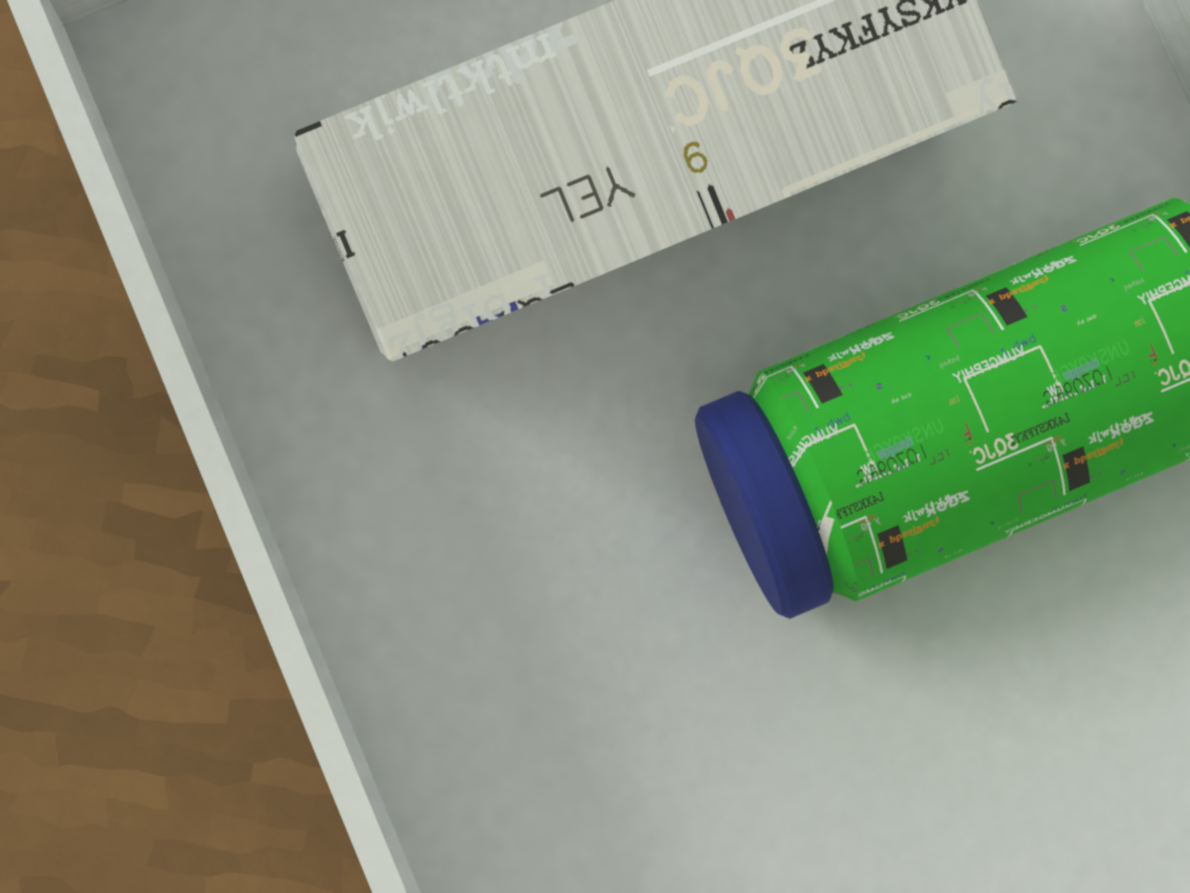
Measure the straight-line distance from the box at 625,143 to the jar at 961,416. [millimetres] Use a full sentence. -> The real-world distance between the box at 625,143 and the jar at 961,416 is approximately 111 mm.
Could you work out the distance between the spot at 471,211 and the spot at 128,275? [millimetres] Use a full sentence. -> From the spot at 471,211 to the spot at 128,275 it is 91 mm.
Work out how far the spot at 413,485 is from the camera's viewpoint. [millimetres] Use a full sentence. -> Relative to the camera, the spot at 413,485 sits at a depth of 809 mm.
Estimate how far from the lens the spot at 670,23 is. [millimetres] Use a full sentence. -> The camera depth at the spot at 670,23 is 729 mm.
Where along the depth axis is the box at 625,143, counting from the camera? [millimetres] Use a full sentence. -> The camera's distance to the box at 625,143 comes out to 730 mm.
